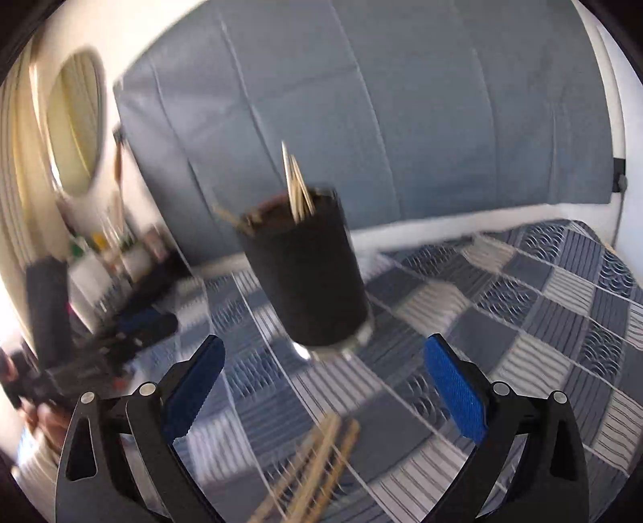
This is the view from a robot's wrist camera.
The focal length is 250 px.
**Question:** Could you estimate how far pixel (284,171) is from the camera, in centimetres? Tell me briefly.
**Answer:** From where the picture was taken, pixel (284,171) is about 44.1cm away.

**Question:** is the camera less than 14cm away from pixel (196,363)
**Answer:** yes

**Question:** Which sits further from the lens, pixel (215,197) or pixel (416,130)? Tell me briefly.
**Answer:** Looking at pixel (416,130) and pixel (215,197), the one further back is pixel (215,197).

